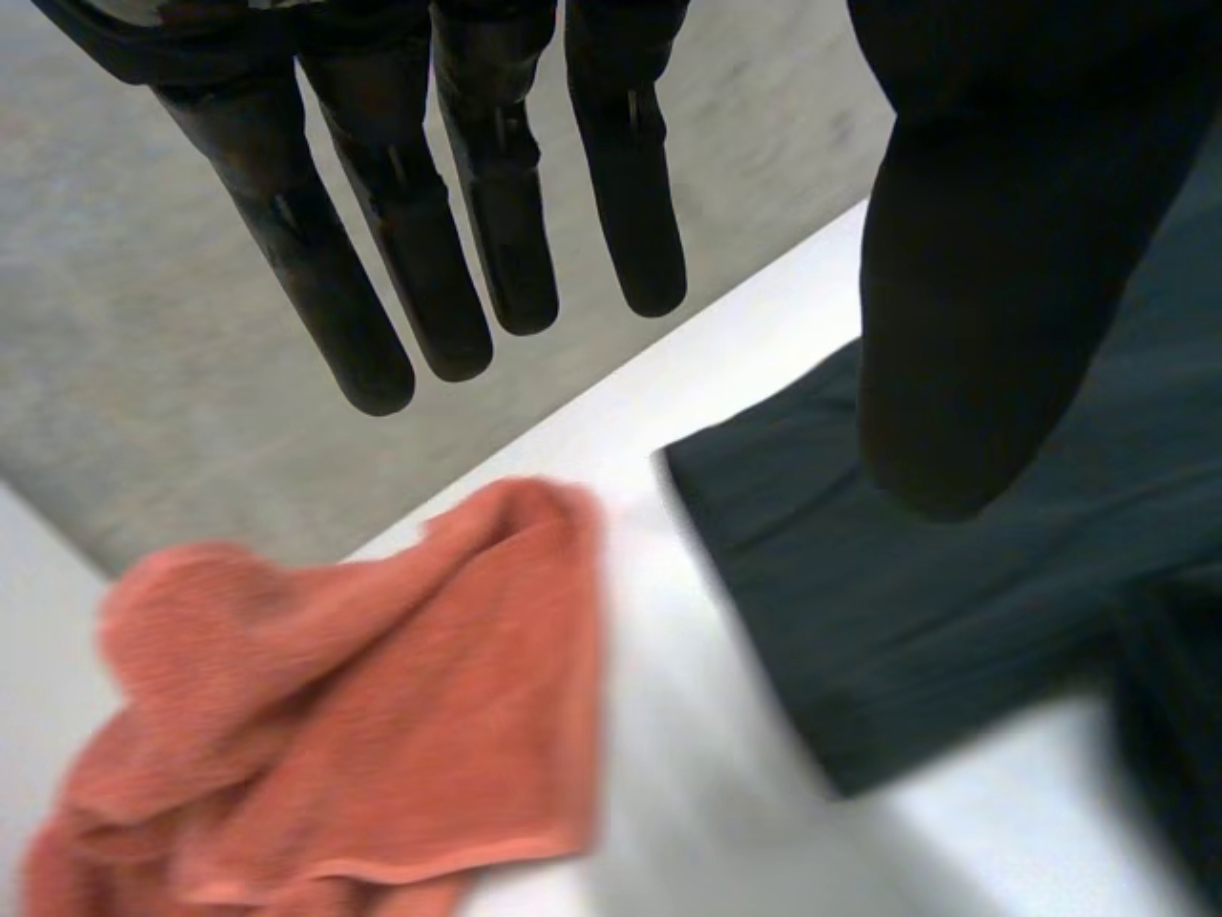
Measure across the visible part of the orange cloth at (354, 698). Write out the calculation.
Real span ≈ 17.6 cm
Opposite edges: (126, 698), (596, 698)
Span in pixels = 596 - 126 = 470 px
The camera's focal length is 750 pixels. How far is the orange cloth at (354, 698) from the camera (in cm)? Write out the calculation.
Depth = focal length · real span / span in pixels = 750 · 17.6 / 470 = 28.1 cm
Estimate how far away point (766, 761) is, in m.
0.257
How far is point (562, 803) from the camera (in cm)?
27.9
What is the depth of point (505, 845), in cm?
26.9
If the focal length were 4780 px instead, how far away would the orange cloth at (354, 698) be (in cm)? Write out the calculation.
Depth = focal length · real span / span in pixels = 4780 · 17.6 / 470 = 179.0 cm
